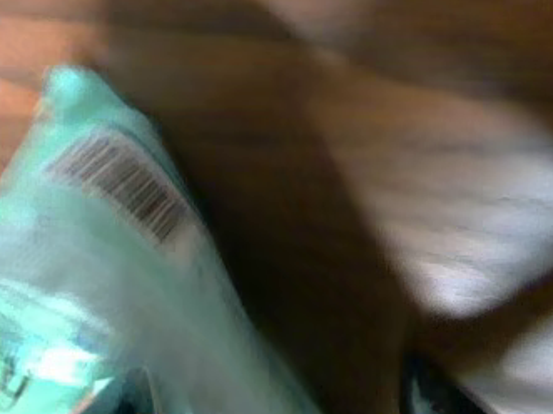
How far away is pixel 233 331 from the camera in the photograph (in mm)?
103

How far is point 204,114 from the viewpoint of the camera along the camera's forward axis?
90 mm

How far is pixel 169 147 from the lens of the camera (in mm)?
101

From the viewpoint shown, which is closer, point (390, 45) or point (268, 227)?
point (390, 45)

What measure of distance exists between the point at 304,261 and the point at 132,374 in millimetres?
34

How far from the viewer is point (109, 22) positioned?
9.1 centimetres

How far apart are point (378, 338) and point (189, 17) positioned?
61mm

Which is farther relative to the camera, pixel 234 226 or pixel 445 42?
pixel 234 226

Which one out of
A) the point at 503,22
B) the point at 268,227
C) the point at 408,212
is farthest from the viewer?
the point at 268,227

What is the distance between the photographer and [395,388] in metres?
0.10

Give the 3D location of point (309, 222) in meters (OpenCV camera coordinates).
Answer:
(0.005, 0.003, 0.089)

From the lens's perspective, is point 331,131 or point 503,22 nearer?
point 503,22

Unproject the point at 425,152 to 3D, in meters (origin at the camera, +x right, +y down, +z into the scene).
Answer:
(0.018, -0.007, 0.067)

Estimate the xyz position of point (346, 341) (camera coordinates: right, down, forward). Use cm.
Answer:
(1.3, 2.5, 10.1)

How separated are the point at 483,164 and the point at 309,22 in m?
0.03

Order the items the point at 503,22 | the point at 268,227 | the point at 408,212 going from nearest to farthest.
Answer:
1. the point at 503,22
2. the point at 408,212
3. the point at 268,227

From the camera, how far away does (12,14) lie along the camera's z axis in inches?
4.27

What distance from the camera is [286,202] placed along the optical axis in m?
0.09

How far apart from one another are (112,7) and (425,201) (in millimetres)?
59

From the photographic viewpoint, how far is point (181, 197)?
0.10 metres

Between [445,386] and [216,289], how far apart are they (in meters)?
0.04

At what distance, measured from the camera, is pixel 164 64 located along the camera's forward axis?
0.291 ft
